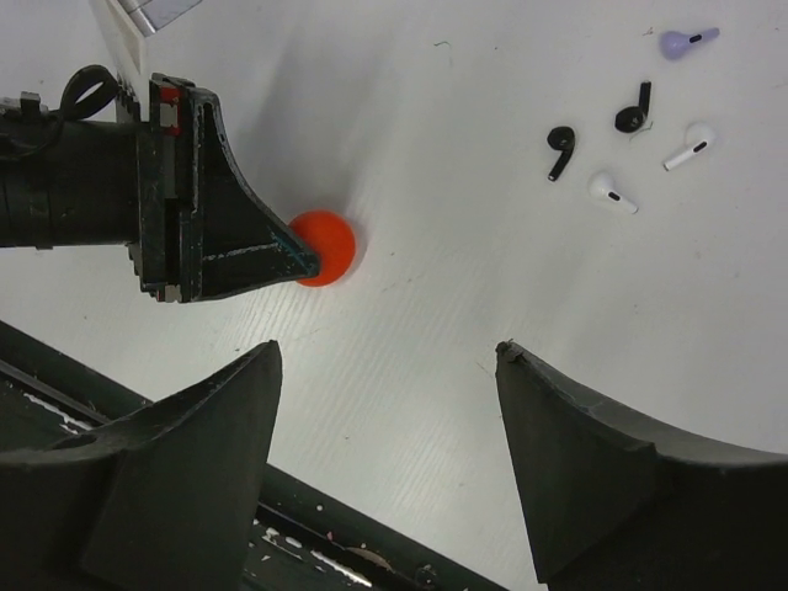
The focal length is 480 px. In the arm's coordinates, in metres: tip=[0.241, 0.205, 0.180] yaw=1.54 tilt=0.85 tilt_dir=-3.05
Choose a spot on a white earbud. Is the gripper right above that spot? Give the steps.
White earbud: at (698, 138)
Where the gripper would land: (423, 310)
Error right in the image ≈ 0.166 m
Error up in the image ≈ 0.106 m
Image right, in the arm's axes = (cos(yaw), sin(yaw)) = (cos(1.54), sin(1.54)) = (0.031, 1.000)
Image up, in the arm's axes = (-sin(yaw), cos(yaw)) = (-1.000, 0.031)
Move = error right × image right + error up × image up = 0.166 × (0.031, 1.000) + 0.106 × (-1.000, 0.031) = (-0.101, 0.169) m
Goal = tip + move = (0.241, 0.205) + (-0.101, 0.169) = (0.140, 0.374) m
Distance to move = √((-0.101)² + 0.169²) = 0.197 m
Lined up (within 0.02 m)? 0.197 ≥ 0.02, so no
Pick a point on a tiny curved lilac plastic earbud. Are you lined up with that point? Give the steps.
Tiny curved lilac plastic earbud: at (674, 43)
Where the gripper would land: (423, 310)
Error right in the image ≈ 0.148 m
Error up in the image ≈ 0.160 m
Image right, in the arm's axes = (cos(yaw), sin(yaw)) = (cos(1.54), sin(1.54)) = (0.031, 1.000)
Image up, in the arm's axes = (-sin(yaw), cos(yaw)) = (-1.000, 0.031)
Move = error right × image right + error up × image up = 0.148 × (0.031, 1.000) + 0.160 × (-1.000, 0.031) = (-0.155, 0.153) m
Goal = tip + move = (0.241, 0.205) + (-0.155, 0.153) = (0.086, 0.358) m
Distance to move = √((-0.155)² + 0.153²) = 0.218 m
Lined up (within 0.02 m)? 0.218 ≥ 0.02, so no
